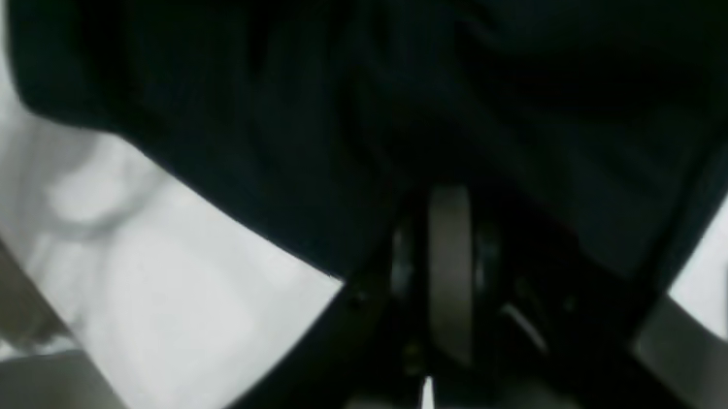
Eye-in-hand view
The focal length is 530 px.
- relative depth the spot at pixel (402,48) wrt the spot at pixel (606,120) (centimetres): 4.2
